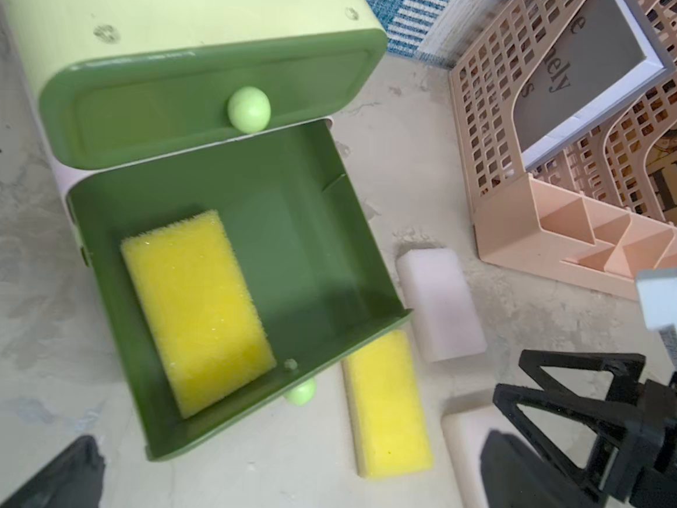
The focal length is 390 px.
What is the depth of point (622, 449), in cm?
22.1
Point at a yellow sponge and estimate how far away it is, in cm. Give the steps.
Position in the image: (194, 296)
Edge pixels: (151, 330), (249, 294)
Apparent span = √((249 − 151)² + (330 − 294)²) = 104 px
Real span ≈ 6.6 cm
Distance from the camera = focal length × real span / apparent span = 390 × 6.6 / 104 = 24.8 cm
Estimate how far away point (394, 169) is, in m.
0.51
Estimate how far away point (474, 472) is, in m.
0.38
